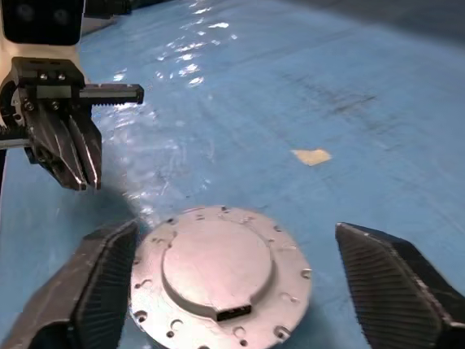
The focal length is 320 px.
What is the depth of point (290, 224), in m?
0.23
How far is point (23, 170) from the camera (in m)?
0.35
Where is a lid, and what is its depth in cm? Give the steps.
Pixel: (219, 263)
Endpoints: (136, 325), (296, 245)
Span in the image = sqrt((296 - 136)^2 + (325 - 245)^2) = 179 px
Actual span: about 9.1 cm
Distance from the camera = focal length * actual span / span in the image = 320 * 9.1 / 179 = 16.3 cm
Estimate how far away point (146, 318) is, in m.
0.15
